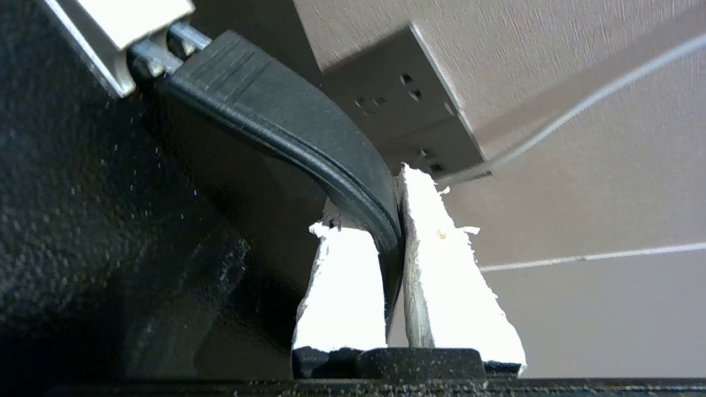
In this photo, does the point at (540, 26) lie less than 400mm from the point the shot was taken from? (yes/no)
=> Yes.
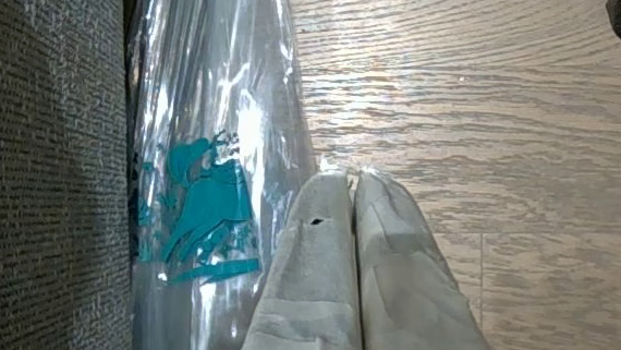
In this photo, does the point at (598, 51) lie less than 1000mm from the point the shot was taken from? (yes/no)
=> Yes.
